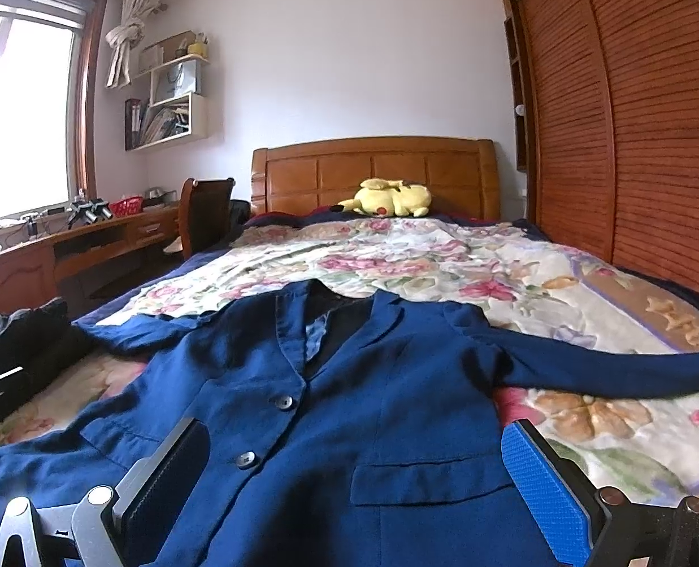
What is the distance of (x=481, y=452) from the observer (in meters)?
0.240

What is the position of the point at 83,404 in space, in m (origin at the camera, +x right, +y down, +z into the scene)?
(-0.354, 0.147, 0.339)

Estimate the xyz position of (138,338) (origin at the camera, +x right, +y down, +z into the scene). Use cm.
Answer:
(-32.6, 7.7, 46.2)

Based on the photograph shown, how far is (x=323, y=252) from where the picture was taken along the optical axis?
1.182 m

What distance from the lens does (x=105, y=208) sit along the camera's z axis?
1454 millimetres

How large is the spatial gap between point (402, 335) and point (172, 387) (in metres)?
0.293

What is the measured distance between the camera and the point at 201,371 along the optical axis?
1.261ft

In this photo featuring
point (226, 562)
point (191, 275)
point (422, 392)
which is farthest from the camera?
point (191, 275)

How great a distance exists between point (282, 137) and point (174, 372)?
6.053 feet

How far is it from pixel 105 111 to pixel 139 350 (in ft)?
6.367

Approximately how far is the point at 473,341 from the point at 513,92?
1957 millimetres

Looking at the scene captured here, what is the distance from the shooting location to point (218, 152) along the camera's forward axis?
199.2cm

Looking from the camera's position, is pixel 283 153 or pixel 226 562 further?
pixel 283 153

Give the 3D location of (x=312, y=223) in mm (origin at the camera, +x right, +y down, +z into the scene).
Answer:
(-180, -294, 1665)

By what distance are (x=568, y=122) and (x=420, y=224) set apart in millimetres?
814

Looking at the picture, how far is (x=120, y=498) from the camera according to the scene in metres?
0.058

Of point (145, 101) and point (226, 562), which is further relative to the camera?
point (145, 101)

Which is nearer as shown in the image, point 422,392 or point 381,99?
point 422,392

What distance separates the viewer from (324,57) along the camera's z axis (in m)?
1.773

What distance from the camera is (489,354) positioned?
36.4 cm

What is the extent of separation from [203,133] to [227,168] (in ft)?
0.933

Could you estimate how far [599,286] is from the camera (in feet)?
1.871

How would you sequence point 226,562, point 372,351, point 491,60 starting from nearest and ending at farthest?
point 226,562 → point 372,351 → point 491,60
